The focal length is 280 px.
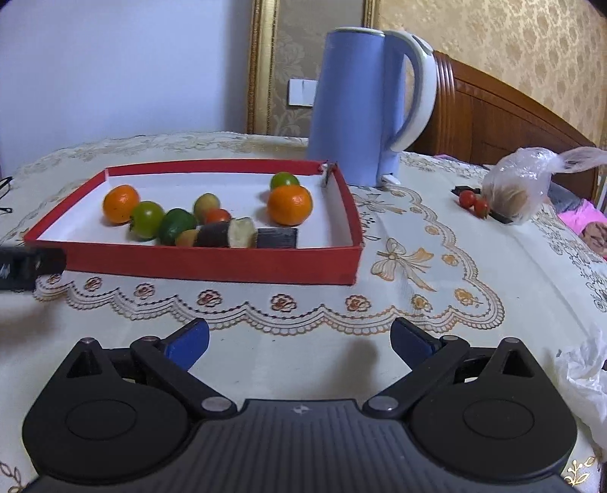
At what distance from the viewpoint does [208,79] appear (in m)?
0.800

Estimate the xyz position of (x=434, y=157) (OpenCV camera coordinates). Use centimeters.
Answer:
(33.0, -23.2, 61.2)

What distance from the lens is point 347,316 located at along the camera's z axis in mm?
187

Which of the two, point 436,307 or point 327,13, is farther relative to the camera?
point 327,13

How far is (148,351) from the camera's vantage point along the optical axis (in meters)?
0.077

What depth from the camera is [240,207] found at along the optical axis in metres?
0.302

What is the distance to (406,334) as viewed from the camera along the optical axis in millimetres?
112

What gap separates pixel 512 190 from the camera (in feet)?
0.998

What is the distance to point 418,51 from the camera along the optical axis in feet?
0.828

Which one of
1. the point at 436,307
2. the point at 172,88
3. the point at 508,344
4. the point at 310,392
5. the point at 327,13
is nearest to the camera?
the point at 508,344

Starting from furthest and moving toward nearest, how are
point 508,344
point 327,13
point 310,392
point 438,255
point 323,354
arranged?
1. point 327,13
2. point 438,255
3. point 323,354
4. point 310,392
5. point 508,344

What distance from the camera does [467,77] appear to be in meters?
0.810

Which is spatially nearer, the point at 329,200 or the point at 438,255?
the point at 438,255

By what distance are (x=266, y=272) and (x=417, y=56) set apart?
302 millimetres

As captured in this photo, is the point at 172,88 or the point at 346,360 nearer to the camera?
the point at 346,360

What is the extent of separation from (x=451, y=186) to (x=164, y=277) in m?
0.468

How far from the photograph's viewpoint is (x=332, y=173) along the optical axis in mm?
344

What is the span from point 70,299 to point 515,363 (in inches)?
10.70

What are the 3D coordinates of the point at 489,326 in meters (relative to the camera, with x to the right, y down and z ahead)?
(0.148, 0.058, 0.180)

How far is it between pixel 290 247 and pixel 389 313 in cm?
8.4

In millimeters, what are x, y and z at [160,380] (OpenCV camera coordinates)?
(-38, 35, 66)

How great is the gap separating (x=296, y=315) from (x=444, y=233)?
20.8cm

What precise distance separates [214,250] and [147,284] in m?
0.067
